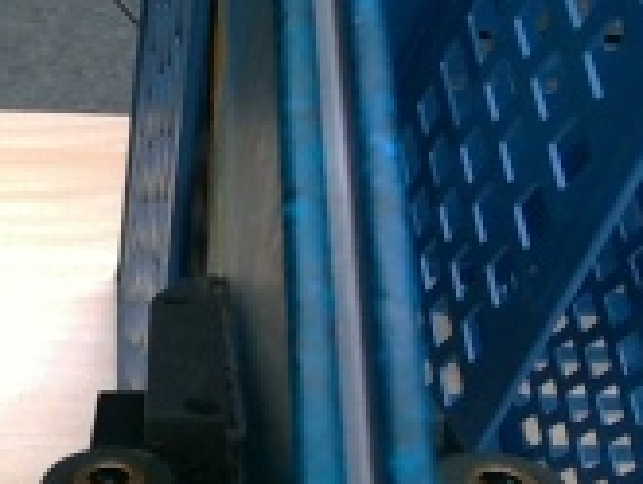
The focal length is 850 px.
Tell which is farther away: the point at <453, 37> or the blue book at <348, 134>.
the point at <453, 37>
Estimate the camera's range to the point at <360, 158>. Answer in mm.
74 mm
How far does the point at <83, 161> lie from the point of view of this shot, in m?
0.401 m
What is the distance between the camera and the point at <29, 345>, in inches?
13.8 in
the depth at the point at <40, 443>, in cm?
33.1 cm
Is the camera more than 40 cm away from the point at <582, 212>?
no
